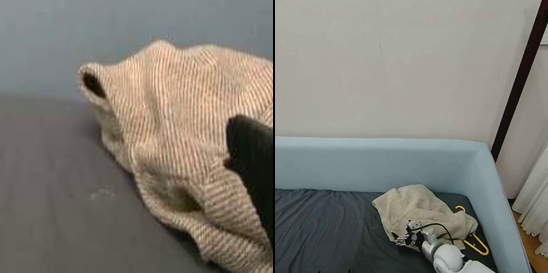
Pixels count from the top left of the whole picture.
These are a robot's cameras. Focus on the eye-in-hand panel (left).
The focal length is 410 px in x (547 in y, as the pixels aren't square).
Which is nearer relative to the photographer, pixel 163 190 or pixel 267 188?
pixel 267 188

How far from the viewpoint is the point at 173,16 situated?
76.6 centimetres

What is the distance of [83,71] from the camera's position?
1.837ft

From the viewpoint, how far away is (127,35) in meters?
0.764

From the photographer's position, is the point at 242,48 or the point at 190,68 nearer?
the point at 190,68

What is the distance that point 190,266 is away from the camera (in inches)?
17.59

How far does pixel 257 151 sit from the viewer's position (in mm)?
125

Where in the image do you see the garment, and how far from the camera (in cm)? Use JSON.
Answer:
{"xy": [199, 139], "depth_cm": 48.8}

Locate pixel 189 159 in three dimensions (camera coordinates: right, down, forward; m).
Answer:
(0.052, 0.018, 0.452)

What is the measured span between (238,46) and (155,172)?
39.0 cm

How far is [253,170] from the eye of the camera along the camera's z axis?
4.99 inches

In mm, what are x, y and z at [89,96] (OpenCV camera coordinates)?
(-64, -40, 553)

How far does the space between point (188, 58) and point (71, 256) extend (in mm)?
282

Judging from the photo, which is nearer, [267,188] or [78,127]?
[267,188]

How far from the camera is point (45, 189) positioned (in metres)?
0.486

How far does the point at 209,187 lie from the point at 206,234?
0.037 metres

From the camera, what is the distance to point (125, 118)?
1.704ft

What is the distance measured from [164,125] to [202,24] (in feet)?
1.098
